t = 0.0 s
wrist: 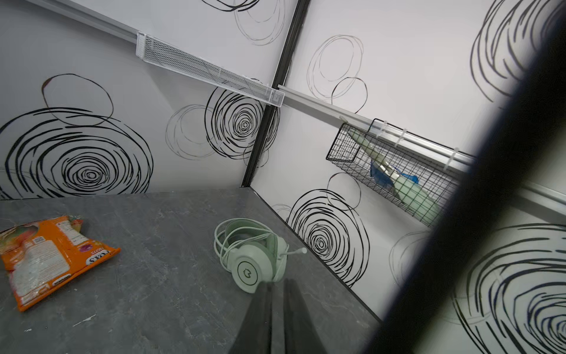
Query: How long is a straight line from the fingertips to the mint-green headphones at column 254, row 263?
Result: roughly 35.0 centimetres
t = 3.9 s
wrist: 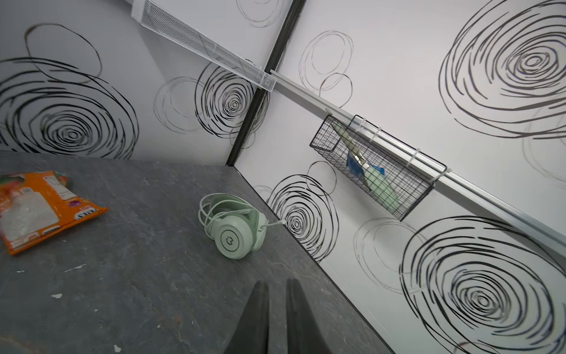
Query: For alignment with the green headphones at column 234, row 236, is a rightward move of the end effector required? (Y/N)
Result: N
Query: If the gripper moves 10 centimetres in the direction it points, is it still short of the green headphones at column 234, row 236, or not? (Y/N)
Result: Y
